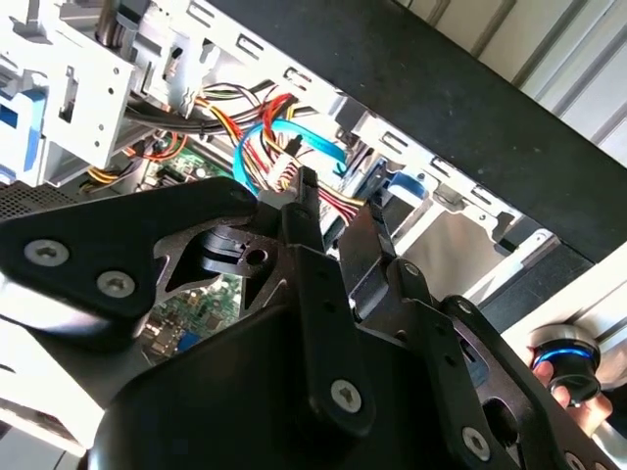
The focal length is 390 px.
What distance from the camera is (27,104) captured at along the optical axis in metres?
0.18

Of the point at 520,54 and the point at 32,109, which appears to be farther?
the point at 520,54

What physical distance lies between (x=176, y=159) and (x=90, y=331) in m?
0.31

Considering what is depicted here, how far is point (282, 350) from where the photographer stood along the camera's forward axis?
0.08 metres

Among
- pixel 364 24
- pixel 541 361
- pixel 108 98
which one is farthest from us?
pixel 541 361

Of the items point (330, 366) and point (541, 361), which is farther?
point (541, 361)

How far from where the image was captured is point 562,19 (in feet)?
0.88

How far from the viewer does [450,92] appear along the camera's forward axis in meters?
0.14

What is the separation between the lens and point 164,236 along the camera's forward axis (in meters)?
0.08

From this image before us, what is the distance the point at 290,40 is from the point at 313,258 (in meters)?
0.09

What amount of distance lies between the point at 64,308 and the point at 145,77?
313 millimetres

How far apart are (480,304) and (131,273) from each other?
172 mm

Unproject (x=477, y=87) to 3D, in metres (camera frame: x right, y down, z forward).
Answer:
(0.060, -0.053, 0.139)

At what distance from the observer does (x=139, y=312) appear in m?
0.07

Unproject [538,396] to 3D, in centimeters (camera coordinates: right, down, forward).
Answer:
(5.5, 3.9, 9.3)

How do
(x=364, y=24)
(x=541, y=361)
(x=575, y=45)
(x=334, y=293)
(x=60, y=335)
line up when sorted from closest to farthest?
(x=60, y=335), (x=334, y=293), (x=364, y=24), (x=575, y=45), (x=541, y=361)

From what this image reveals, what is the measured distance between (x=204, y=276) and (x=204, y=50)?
21.0 centimetres

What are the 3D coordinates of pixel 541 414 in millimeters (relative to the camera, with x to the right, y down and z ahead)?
(52, 41, 87)

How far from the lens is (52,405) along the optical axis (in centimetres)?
6.6

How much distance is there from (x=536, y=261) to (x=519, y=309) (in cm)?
2.7

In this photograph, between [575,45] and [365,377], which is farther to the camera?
[575,45]

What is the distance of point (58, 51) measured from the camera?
0.561 ft

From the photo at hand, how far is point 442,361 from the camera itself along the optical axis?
0.271 ft
